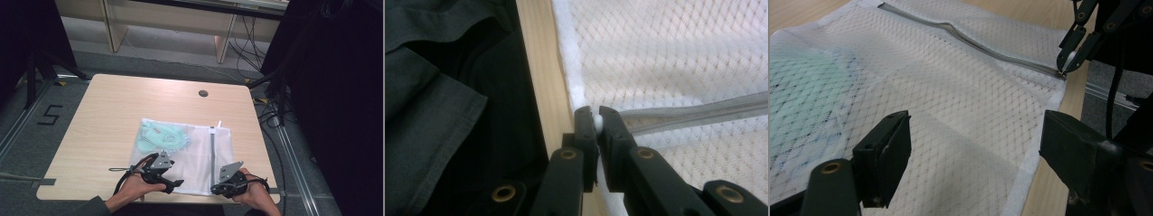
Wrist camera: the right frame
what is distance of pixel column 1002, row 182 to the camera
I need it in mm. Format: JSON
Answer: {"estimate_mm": 146}
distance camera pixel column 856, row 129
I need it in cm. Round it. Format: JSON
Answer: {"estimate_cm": 16}
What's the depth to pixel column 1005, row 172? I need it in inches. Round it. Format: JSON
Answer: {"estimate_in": 6}
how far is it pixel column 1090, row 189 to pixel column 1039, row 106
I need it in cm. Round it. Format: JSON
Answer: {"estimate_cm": 13}
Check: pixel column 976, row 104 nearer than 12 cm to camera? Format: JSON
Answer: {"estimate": false}
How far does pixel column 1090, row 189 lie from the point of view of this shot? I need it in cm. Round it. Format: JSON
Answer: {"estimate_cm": 7}
